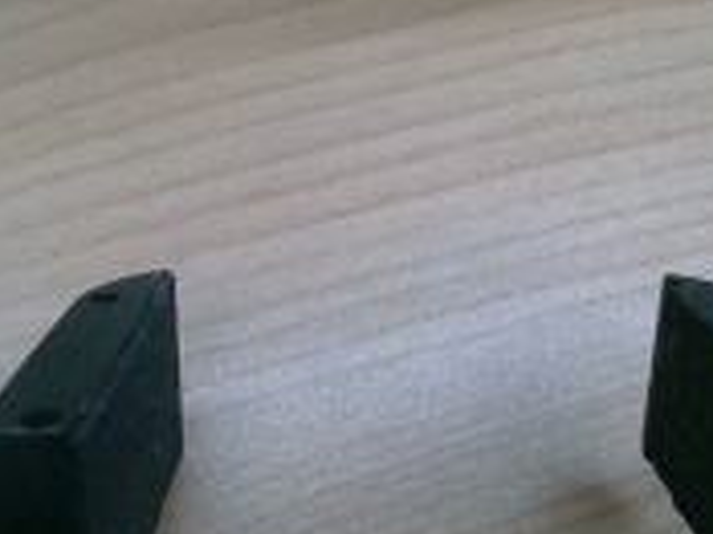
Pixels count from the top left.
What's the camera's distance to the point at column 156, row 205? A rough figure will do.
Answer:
13 cm
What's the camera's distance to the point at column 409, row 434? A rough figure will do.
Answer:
11 cm
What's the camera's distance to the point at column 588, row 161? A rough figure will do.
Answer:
14 cm
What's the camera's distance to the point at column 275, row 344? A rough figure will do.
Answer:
12 cm
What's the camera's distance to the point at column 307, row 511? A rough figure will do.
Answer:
10 cm
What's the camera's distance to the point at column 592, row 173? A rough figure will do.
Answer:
14 cm
